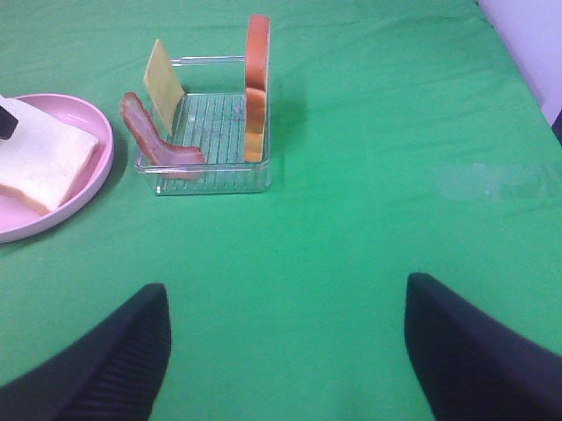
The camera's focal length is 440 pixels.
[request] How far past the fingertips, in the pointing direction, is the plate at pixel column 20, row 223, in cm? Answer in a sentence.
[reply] Projected onto the approach axis, the distance from the fingertips to the plate at pixel column 20, row 223 comes to 30.3cm.
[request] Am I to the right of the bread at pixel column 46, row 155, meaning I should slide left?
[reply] yes
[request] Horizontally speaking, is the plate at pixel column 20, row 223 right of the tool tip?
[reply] no
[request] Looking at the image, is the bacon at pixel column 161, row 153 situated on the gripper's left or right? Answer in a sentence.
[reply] To bring the tool in line with the bacon at pixel column 161, row 153, nudge it left.
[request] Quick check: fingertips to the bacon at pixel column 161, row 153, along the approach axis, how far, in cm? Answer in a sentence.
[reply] For the fingertips to be even with the bacon at pixel column 161, row 153, the arm must advance 36.7cm.
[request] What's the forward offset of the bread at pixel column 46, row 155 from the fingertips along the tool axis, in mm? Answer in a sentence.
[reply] Looking down the gripper's axis, the fingertips are behind the bread at pixel column 46, row 155 by 356mm.
